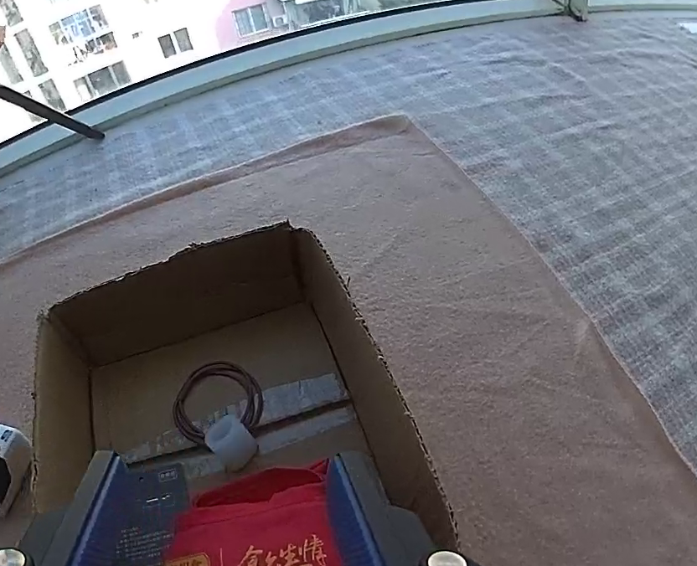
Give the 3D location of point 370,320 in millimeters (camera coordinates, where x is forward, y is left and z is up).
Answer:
(332, -14, -24)

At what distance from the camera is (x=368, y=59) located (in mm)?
594

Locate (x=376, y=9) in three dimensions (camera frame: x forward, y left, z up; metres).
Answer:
(0.631, -0.056, 0.366)

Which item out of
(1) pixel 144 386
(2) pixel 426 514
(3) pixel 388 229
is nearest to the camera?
(2) pixel 426 514

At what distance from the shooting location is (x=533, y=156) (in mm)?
443

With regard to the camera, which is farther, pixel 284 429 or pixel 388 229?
pixel 388 229

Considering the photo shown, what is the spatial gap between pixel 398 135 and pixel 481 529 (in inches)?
13.54

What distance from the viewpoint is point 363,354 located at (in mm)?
257

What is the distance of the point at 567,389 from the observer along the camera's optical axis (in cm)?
28.9

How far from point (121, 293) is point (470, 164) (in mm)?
305

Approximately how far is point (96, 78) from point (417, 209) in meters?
0.425

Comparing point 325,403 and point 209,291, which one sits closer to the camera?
point 325,403

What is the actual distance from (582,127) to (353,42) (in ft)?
0.981

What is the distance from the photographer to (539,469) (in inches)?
10.17

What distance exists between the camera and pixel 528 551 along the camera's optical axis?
0.229 metres

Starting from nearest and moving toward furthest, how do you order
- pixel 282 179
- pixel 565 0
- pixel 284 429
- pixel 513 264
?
pixel 284 429
pixel 513 264
pixel 282 179
pixel 565 0

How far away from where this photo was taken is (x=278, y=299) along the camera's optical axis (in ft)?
1.083

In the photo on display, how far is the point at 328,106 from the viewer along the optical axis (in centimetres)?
52.1

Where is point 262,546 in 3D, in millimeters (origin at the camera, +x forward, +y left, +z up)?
(191, 31, -108)

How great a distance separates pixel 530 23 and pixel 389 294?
22.16 inches

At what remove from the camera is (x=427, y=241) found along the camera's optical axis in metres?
0.375

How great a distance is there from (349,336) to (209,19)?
0.478m
